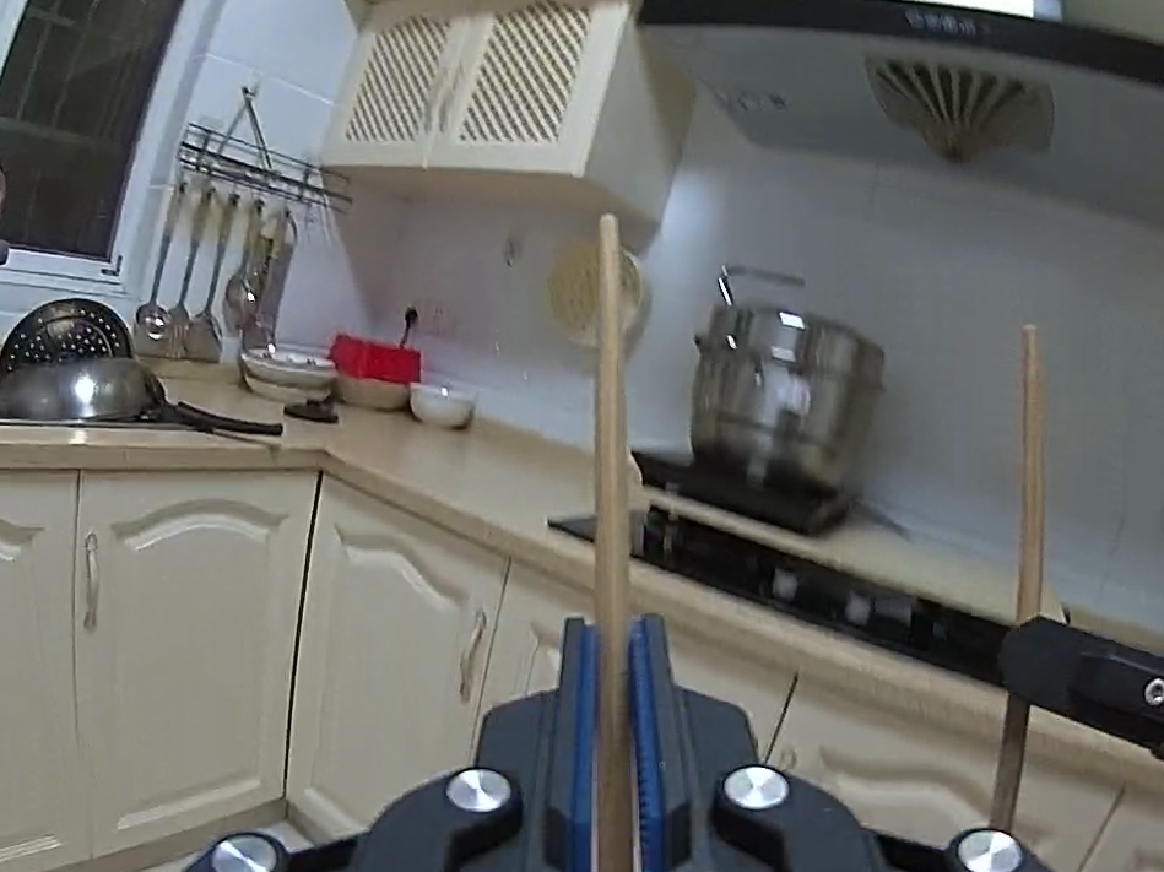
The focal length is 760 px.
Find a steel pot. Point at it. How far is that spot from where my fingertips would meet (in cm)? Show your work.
Where the fingertips would meet: pixel (605, 648), depth ~ 13.1 cm
Steel pot: pixel (785, 386), depth ~ 101.8 cm
Forward = object depth - fingertip depth = 101.8 - 13.1 = 88.7 cm
Right of the fingertips ~ 24.6 cm
Down from the fingertips ~ -12.4 cm
Total distance = sqrt(forward**2 + right**2 + down**2) = sqrt(88.7**2 + 24.6**2 + (-12.4)**2) = 92.9 cm
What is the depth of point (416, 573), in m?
1.08
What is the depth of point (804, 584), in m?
0.91
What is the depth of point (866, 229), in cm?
131.8
